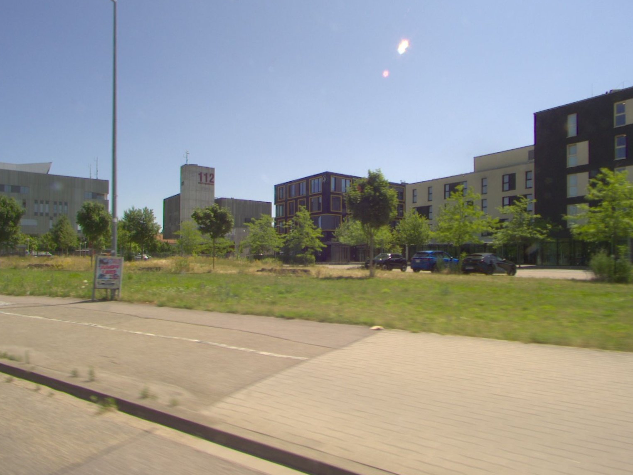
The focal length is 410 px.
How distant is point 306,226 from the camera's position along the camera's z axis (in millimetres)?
42795

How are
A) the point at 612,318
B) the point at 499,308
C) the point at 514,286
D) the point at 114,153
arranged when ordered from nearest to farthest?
the point at 612,318 < the point at 499,308 < the point at 114,153 < the point at 514,286

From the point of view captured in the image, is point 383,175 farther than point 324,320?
Yes

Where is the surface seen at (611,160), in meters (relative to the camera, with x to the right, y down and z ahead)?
(28.20, -7.09, 39.71)

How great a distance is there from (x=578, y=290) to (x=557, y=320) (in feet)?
28.3

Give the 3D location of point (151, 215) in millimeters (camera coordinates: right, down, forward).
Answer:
(-20357, -2597, 50055)

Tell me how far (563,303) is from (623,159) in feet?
119

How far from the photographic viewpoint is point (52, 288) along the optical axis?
1397 cm

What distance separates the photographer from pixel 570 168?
139 ft

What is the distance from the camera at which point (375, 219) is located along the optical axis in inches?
897

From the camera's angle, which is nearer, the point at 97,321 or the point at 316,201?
the point at 97,321

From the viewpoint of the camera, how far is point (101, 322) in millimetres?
7800

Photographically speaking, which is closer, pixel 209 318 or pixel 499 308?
pixel 209 318

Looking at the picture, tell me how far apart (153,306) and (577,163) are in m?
45.0

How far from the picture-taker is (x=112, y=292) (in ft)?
38.3

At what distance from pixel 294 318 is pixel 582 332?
520 centimetres

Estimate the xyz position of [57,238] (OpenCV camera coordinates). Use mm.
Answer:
(-42500, 82, 66205)

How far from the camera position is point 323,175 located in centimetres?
7478

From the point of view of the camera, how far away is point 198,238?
7248 cm

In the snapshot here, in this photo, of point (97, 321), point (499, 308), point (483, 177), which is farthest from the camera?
point (483, 177)

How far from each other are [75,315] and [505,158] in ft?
208

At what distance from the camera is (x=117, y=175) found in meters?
11.7

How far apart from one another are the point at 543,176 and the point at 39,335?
48410 mm
